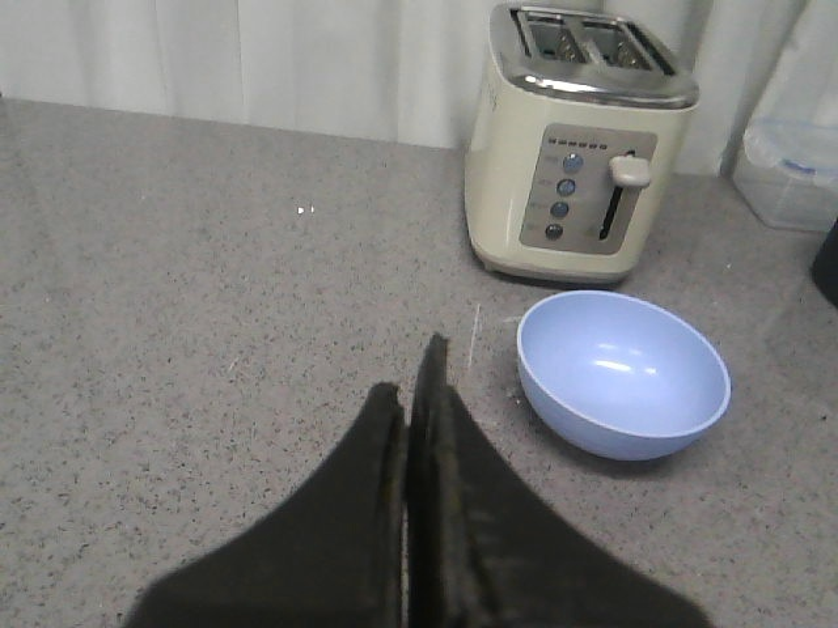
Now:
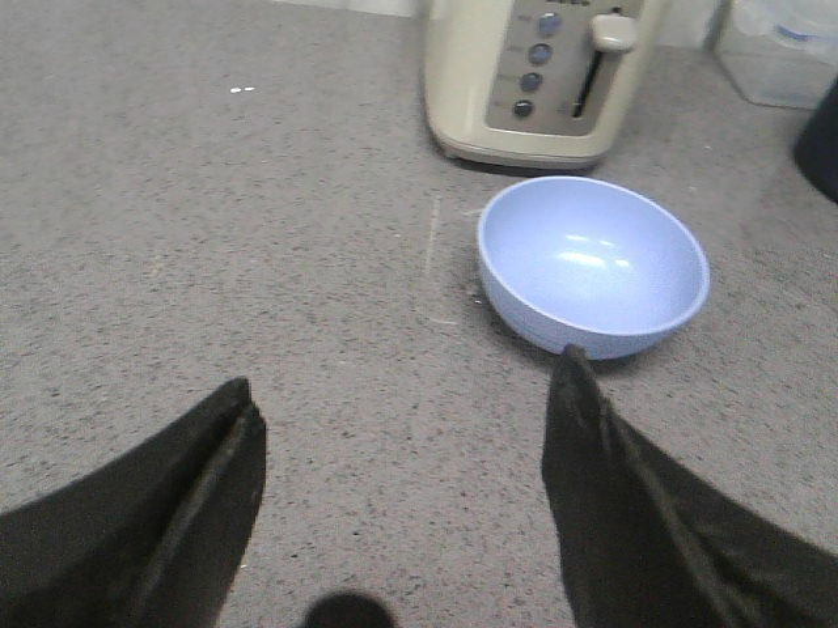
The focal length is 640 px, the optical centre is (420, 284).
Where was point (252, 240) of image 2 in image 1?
[315, 340]
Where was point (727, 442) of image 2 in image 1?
[756, 542]
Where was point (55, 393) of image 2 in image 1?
[146, 468]
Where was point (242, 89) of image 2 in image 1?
[306, 210]
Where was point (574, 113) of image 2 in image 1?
[600, 236]
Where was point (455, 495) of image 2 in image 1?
hidden
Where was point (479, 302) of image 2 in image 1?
[519, 402]
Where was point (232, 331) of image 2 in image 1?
[297, 420]
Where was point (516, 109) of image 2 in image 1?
[548, 231]
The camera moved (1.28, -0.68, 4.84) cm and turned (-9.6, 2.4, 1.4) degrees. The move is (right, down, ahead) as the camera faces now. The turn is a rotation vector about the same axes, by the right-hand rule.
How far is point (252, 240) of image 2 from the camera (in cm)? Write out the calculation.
In image 1: (315, 340)
Lens distortion: small
Corrected for the turn = (315, 340) rotated by (9.6, -2.4, -1.4) degrees = (287, 235)
Disparity in x = 287 - 252 = 35 px
Pixels from centre = 287 - 420 = -133 px
Depth = (focal length * move right - pixels from centre * move ahead) / disparity = (640 * 1.28 - (-133) * 4.84) / 35 = (819.2 - (-643.72)) / 35 = 1462.92 / 35 = 41.8 cm
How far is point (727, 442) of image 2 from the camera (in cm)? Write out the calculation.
In image 1: (756, 542)
Lens distortion: small
Corrected for the turn = (756, 542) rotated by (9.6, -2.4, -1.4) degrees = (712, 413)
Disparity in y = 413 - 442 = -29 px
Pixels from centre = 413 - 284 = 129 px
Depth = (focal length * move down - pixels from centre * move ahead) / disparity = (640 * (-0.68) - 129 * 4.84) / (-29) = (-435.2 - 624.36) / (-29) = -1059.56 / (-29) = 36.5 cm
